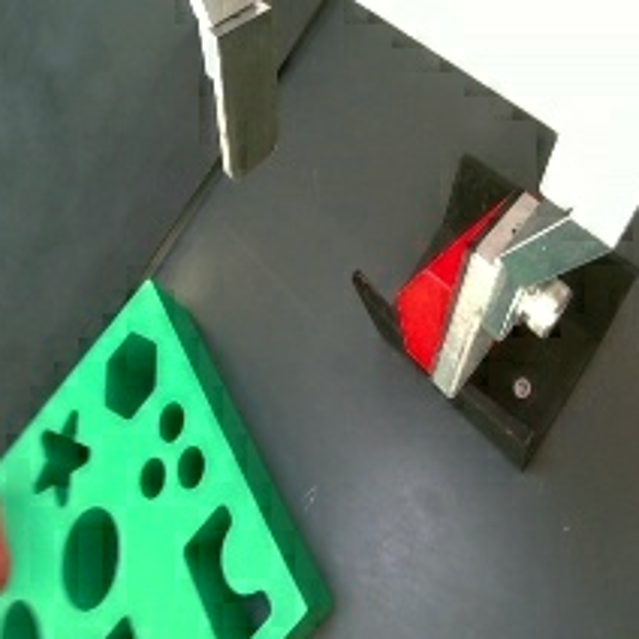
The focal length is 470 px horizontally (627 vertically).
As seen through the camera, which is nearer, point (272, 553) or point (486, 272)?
point (486, 272)

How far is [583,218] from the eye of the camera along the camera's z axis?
92 millimetres

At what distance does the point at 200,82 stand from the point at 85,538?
12.04 inches

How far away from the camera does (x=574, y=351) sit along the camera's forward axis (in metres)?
0.296

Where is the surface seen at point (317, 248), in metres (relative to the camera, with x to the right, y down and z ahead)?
(-0.001, -0.043, 0.391)

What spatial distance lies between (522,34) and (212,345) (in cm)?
35.4

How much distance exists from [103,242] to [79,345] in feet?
0.250

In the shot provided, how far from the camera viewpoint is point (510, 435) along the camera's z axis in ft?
0.794

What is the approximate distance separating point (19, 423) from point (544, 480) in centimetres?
44.1

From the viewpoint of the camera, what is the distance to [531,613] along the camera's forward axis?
0.893 feet

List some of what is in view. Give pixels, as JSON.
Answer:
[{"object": "fixture", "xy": [507, 396]}]

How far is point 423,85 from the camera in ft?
1.305

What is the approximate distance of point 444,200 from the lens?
14.31 inches

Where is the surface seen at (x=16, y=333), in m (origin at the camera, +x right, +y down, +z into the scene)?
(-0.273, 0.009, 0.416)

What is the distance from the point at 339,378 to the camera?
0.354m

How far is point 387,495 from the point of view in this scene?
1.046ft

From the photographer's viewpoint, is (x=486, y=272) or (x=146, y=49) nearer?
(x=486, y=272)

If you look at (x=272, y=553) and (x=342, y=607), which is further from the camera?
(x=342, y=607)
